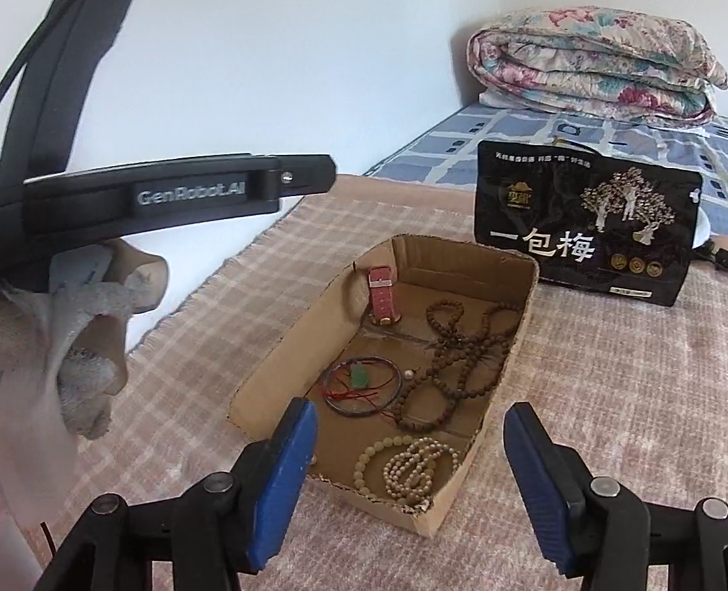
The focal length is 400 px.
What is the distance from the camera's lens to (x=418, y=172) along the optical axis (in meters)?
0.74

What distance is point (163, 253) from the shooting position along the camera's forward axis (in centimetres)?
48.8

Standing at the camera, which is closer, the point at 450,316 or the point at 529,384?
the point at 529,384

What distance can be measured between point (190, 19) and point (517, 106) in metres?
0.92

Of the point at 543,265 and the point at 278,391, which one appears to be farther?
the point at 543,265

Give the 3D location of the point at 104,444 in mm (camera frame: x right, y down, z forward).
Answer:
(-290, 159, 354)

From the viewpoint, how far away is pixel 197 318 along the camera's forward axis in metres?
0.48

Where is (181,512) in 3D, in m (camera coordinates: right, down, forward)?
(-0.041, 0.046, 0.071)

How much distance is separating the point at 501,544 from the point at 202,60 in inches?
24.17

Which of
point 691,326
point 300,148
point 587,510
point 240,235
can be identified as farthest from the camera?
point 300,148

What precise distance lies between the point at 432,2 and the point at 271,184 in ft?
3.42

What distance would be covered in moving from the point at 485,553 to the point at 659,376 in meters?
0.22

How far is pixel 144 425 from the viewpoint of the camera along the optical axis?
36.4 cm

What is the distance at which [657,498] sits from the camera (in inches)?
8.06

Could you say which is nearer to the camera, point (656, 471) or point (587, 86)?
point (656, 471)

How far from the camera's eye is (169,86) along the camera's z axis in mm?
419

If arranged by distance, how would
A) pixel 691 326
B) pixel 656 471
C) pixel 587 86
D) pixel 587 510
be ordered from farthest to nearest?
1. pixel 587 86
2. pixel 691 326
3. pixel 656 471
4. pixel 587 510

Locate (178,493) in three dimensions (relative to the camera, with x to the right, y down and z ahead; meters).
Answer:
(-0.169, 0.173, 0.300)

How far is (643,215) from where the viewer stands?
0.32m

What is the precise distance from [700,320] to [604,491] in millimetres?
388

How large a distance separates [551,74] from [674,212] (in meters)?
0.82

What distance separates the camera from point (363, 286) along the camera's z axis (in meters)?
0.41

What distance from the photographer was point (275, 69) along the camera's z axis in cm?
55.0
